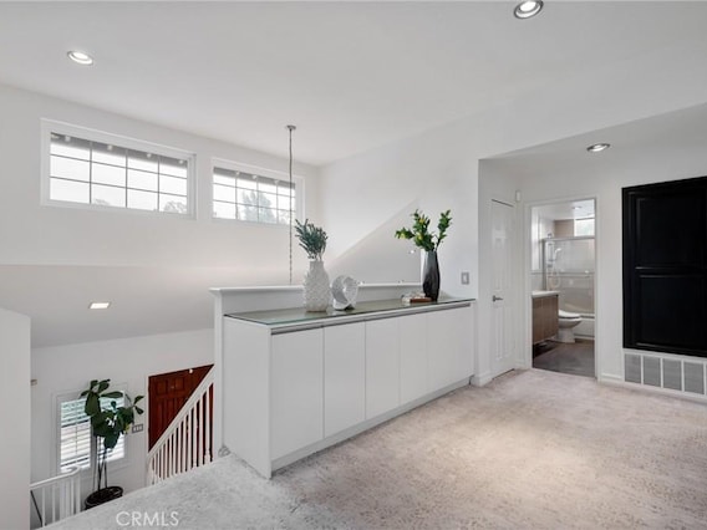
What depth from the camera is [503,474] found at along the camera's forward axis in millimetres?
2006

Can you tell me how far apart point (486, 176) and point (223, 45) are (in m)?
2.67

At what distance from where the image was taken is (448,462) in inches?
84.6

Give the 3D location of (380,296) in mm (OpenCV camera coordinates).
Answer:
(266, 313, 3547)

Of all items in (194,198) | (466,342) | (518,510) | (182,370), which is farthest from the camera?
(182,370)

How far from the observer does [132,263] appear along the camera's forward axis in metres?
3.66

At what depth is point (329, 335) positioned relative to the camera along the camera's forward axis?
2.28 meters

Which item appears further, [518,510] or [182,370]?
[182,370]

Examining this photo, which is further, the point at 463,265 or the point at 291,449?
the point at 463,265

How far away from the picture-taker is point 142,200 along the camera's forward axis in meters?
3.88

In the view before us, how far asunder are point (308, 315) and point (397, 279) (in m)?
3.08

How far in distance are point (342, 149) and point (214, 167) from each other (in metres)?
1.62

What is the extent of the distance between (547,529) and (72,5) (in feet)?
12.2

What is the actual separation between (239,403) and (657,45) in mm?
3730

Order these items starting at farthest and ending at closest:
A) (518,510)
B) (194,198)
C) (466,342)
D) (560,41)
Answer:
(194,198), (466,342), (560,41), (518,510)

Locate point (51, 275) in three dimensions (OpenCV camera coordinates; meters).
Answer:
(-2.65, 0.09, 3.17)

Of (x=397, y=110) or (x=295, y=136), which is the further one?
(x=295, y=136)

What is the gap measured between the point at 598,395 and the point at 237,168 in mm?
4643

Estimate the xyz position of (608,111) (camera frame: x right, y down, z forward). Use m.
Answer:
(1.98, -1.19, 2.77)

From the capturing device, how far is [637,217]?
3.47m

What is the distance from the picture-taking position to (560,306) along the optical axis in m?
6.84

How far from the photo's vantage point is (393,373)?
8.97 feet

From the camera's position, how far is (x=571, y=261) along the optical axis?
677 cm
